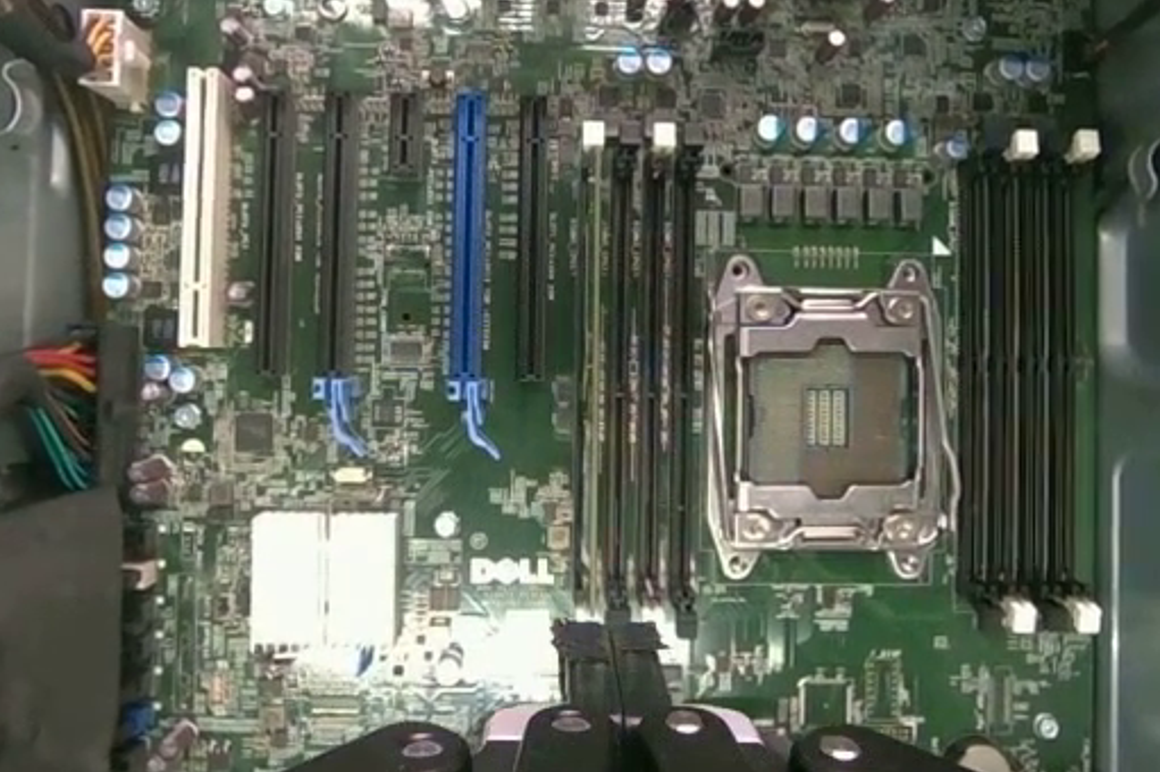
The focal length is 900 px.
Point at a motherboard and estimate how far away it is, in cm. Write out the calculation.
Pixel: (600, 296)
Edges: (143, 386), (1092, 369)
Size in pixels = √((1092 - 143)² + (386 - 369)²) = 949 px
Physical size ≈ 31.1 cm
Depth = focal length · physical size / size in pixels = 900 · 31.1 / 949 = 29.5 cm
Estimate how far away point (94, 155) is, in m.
0.285
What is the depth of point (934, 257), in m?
0.300
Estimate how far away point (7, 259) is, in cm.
25.0
